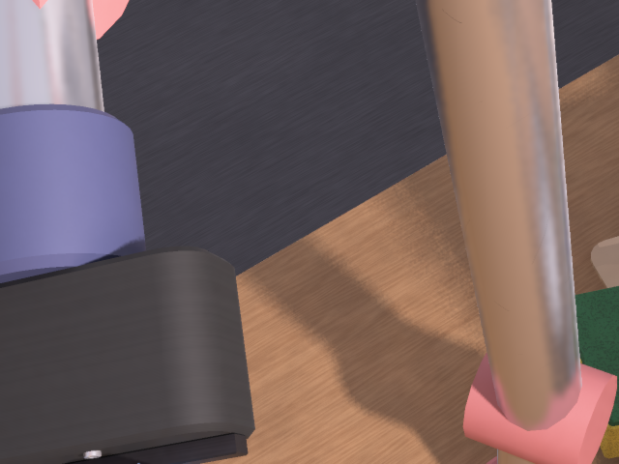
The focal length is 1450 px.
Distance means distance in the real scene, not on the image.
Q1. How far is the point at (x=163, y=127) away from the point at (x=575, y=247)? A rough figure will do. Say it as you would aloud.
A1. one hundred forty-four centimetres

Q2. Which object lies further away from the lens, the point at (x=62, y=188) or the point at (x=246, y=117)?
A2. the point at (x=246, y=117)

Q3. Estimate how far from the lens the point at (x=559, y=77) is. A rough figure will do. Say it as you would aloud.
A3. two hundred thirty-seven centimetres

